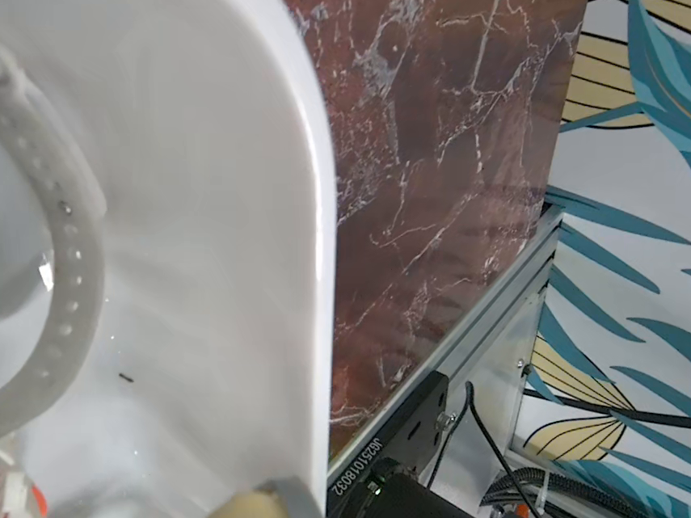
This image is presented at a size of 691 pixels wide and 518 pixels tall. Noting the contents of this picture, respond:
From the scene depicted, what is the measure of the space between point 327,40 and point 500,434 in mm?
524

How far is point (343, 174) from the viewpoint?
22.2 centimetres

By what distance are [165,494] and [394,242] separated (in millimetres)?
160

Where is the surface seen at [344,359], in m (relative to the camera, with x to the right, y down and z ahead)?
(-0.003, 0.046, 0.272)

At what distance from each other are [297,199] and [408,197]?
0.628ft

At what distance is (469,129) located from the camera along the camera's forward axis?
12.30 inches

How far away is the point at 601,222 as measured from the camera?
528 millimetres

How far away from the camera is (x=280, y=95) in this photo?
0.252ft

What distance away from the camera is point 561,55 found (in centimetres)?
39.9

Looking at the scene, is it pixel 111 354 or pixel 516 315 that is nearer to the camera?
pixel 111 354

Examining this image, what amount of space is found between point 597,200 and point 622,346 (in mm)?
133

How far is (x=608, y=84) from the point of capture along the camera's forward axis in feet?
1.57

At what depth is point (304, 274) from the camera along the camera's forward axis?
0.10 metres

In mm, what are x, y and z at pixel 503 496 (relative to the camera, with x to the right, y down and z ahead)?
(164, 245, 648)

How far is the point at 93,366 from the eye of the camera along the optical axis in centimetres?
13.3

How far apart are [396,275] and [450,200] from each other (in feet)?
0.18

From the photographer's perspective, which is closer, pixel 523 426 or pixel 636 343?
pixel 636 343

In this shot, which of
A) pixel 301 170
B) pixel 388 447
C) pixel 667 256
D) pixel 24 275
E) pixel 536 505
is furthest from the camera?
pixel 536 505

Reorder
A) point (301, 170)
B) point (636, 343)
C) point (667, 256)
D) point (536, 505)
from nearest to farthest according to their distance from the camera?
point (301, 170) → point (667, 256) → point (636, 343) → point (536, 505)

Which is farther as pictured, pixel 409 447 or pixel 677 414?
pixel 677 414

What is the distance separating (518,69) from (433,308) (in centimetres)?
13.6

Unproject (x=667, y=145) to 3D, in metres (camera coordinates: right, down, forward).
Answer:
(0.226, -0.077, 0.475)

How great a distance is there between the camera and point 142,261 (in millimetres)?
122
